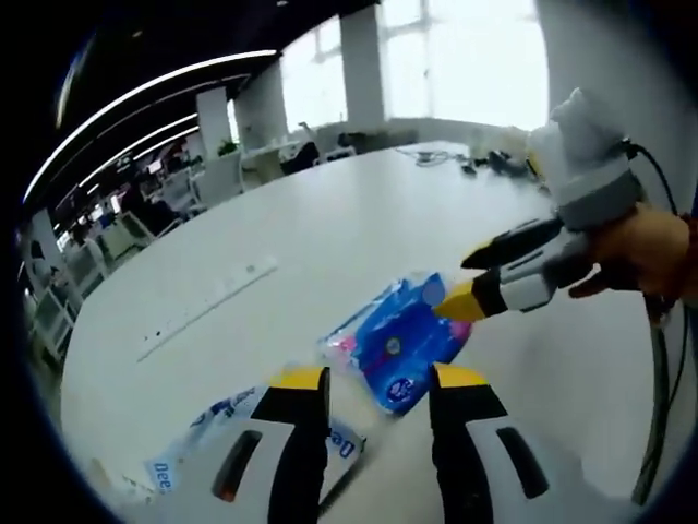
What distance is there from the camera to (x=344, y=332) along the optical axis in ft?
0.774

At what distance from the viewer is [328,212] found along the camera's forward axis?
1.615 feet

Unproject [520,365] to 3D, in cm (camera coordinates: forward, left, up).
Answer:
(17.8, -14.5, -9.3)

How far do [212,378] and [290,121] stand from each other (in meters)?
4.226

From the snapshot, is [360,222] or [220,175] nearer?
[360,222]

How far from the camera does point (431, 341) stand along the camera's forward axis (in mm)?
208

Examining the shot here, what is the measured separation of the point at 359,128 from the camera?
8.019ft

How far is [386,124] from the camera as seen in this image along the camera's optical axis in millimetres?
2200

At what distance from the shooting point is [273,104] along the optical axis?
10.625 ft

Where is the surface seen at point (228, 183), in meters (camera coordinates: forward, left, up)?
(1.780, 1.362, 0.807)

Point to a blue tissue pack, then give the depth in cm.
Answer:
[395, 341], 20.2 cm

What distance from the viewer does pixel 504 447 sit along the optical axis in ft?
0.154

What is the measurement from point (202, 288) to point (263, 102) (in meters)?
4.921

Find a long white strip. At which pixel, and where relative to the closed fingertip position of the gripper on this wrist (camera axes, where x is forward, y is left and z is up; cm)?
(207, 306), offset (15.4, 24.2, -0.4)

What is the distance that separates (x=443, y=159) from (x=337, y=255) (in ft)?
2.551

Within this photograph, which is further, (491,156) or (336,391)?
(491,156)

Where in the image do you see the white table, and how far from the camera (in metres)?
(327,218), 0.465 metres

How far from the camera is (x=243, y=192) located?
72.51 inches

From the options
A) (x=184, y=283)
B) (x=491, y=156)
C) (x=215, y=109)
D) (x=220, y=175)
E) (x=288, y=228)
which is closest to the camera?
(x=184, y=283)

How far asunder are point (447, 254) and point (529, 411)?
24.3 centimetres
